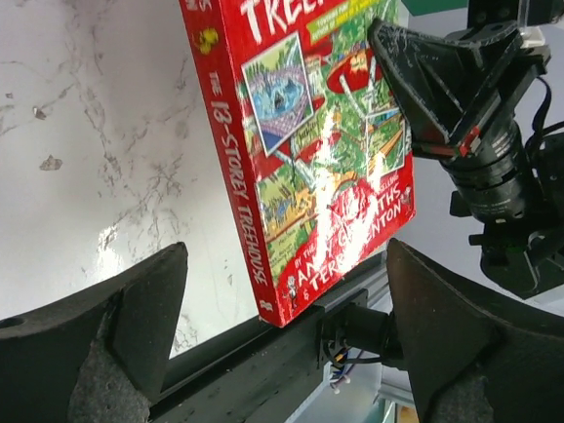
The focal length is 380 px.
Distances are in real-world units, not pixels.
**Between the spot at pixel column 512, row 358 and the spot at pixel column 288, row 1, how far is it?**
approximately 13.8 cm

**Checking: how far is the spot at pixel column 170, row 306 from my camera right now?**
approximately 13.0 cm

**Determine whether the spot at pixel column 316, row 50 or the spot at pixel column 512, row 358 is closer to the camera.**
the spot at pixel column 512, row 358

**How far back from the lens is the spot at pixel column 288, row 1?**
approximately 14.5 cm

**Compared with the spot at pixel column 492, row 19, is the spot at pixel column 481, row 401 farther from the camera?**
no

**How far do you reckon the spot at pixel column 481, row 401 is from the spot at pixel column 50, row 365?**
approximately 8.1 cm

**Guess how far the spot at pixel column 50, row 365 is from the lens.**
approximately 6.6 cm

